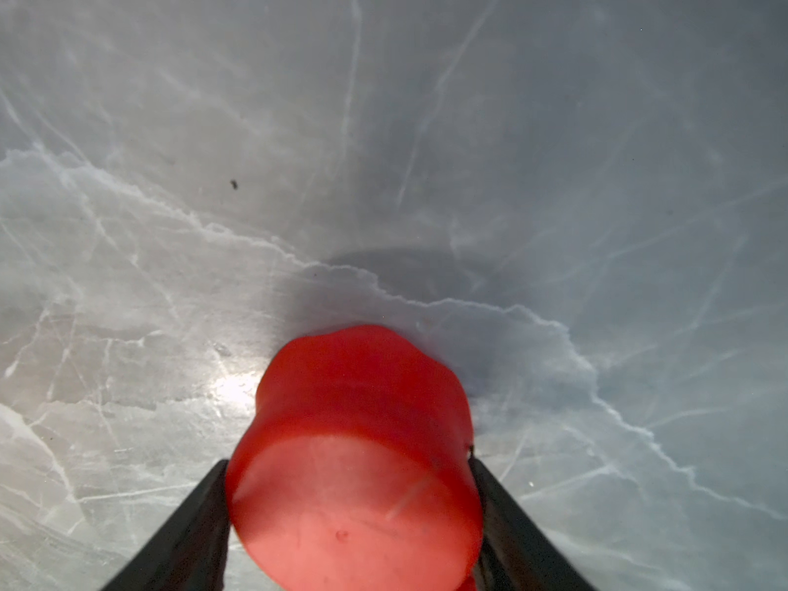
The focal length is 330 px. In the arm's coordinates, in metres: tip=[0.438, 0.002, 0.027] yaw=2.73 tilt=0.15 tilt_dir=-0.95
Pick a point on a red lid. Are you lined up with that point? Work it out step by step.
Red lid: at (362, 460)
Going straight down, the gripper lands at: (351, 477)
Error right in the picture: about 0.004 m
Error up in the picture: about 0.023 m
Picture right, in the arm's axes = (cos(yaw), sin(yaw)) = (cos(2.73), sin(2.73)) = (-0.916, 0.400)
Picture up, in the arm's axes = (-sin(yaw), cos(yaw)) = (-0.400, -0.916)
Move = error right * picture right + error up * picture up = 0.004 * (-0.916, 0.400) + 0.023 * (-0.400, -0.916) = (-0.013, -0.019) m
New position = tip + move = (0.438, 0.002) + (-0.013, -0.019) = (0.425, -0.017) m
Length of the move = sqrt((-0.013)^2 + (-0.019)^2) = 0.023 m
Lined up (within 0.02 m)? 0.023 >= 0.02, so no
